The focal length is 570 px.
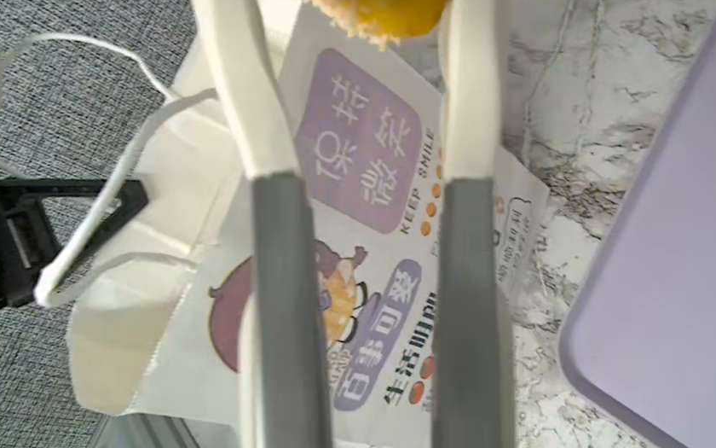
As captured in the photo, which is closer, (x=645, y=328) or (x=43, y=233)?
(x=43, y=233)

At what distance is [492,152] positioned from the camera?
0.074 meters

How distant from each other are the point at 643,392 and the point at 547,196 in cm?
15.7

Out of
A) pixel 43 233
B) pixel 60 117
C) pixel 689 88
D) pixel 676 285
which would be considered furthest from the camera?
pixel 60 117

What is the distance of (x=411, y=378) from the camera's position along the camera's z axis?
372 millimetres

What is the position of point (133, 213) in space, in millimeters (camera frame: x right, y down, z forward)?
(-133, -7, 351)

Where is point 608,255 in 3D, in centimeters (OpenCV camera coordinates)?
(18.3, 2.1, 40.7)

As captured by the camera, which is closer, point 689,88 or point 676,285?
point 676,285

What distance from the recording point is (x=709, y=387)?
0.343 m

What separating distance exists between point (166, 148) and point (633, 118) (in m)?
0.341

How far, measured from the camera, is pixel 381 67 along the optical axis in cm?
30.5

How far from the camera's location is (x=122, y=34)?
0.691m

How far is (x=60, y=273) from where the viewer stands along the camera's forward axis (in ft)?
1.082

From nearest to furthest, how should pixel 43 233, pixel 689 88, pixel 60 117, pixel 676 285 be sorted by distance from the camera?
pixel 43 233 < pixel 676 285 < pixel 689 88 < pixel 60 117

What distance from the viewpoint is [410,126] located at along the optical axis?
325 mm

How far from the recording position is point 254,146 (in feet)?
0.246

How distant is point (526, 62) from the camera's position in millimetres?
517

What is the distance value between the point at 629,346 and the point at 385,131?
0.222 m

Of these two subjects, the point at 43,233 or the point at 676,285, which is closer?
the point at 43,233

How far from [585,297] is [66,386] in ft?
2.279

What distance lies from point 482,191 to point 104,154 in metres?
0.735

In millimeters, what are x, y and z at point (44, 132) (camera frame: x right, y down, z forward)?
(-358, -100, 679)

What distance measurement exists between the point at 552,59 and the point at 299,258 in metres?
0.484
